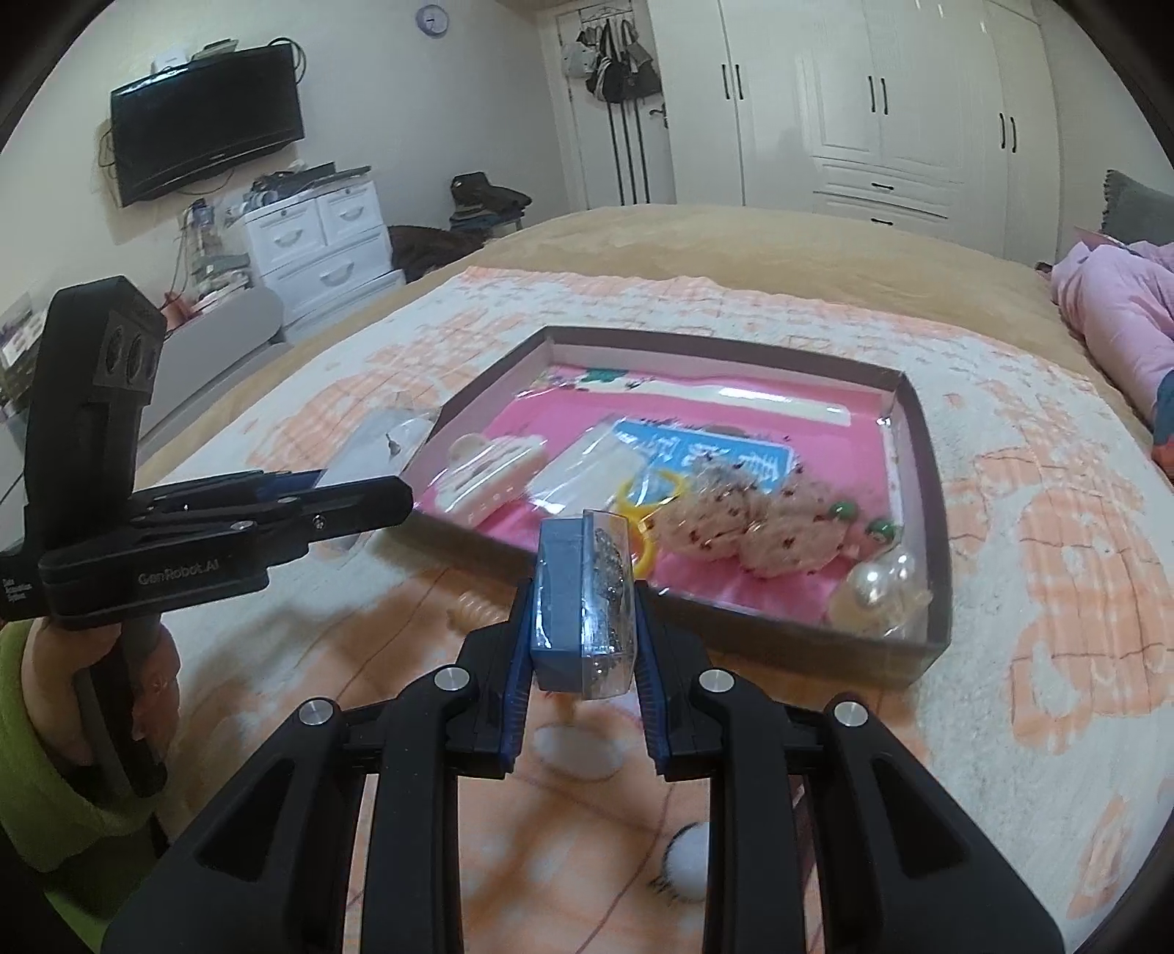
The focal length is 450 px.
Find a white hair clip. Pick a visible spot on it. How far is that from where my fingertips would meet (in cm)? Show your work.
Where the fingertips would meet: at (586, 607), depth: about 12.9 cm
White hair clip: at (494, 469), depth: about 24.9 cm
Ahead = object depth - fingertip depth = 24.9 - 12.9 = 12.0 cm
Right of the fingertips: about -5.0 cm
Down from the fingertips: about -4.4 cm
Straight-line distance = sqrt(ahead^2 + right^2 + down^2) = sqrt(12.0^2 + (-5.0)^2 + (-4.4)^2) = 13.7 cm
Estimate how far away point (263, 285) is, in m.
1.045
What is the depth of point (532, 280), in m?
0.638
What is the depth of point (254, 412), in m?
0.431
